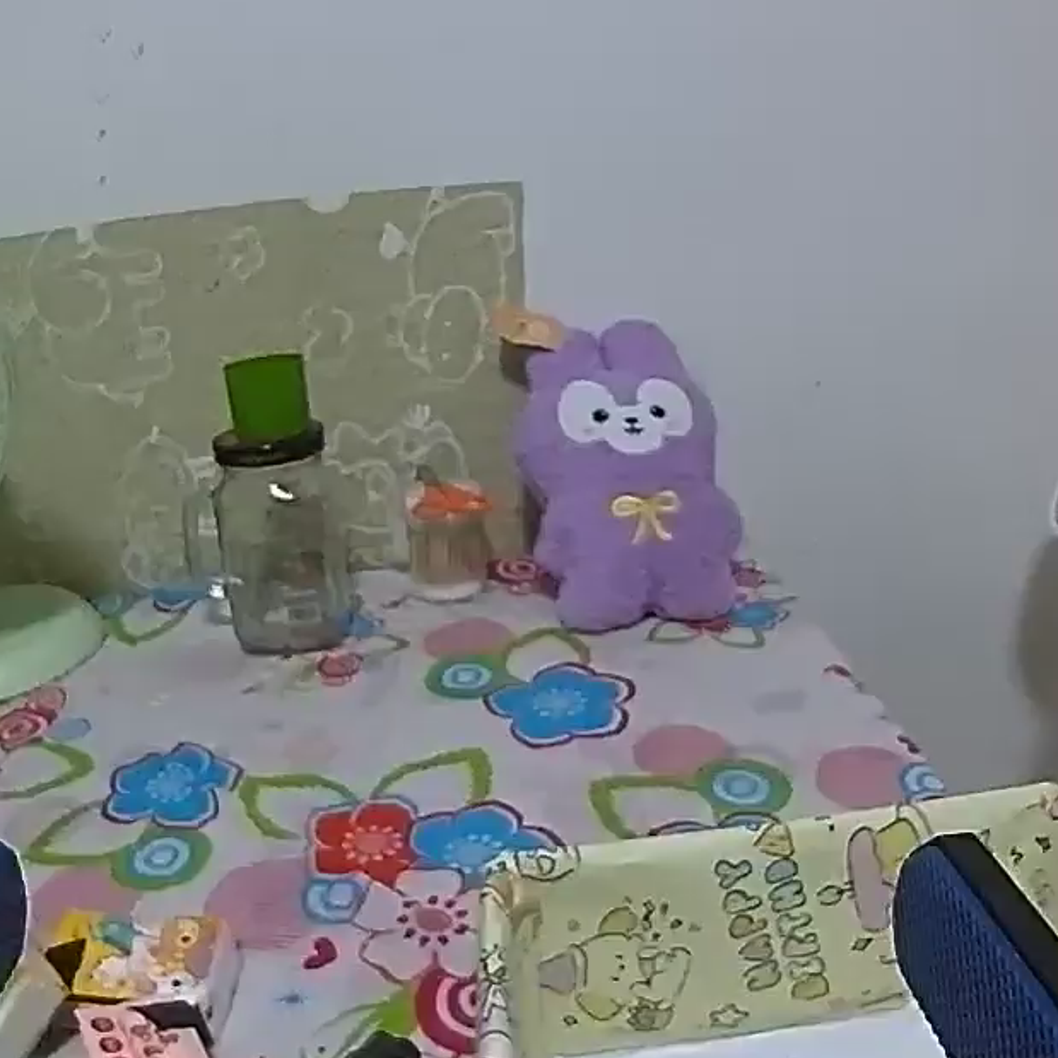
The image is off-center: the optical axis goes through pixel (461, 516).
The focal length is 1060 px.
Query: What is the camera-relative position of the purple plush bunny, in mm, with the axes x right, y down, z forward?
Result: (114, -7, 652)
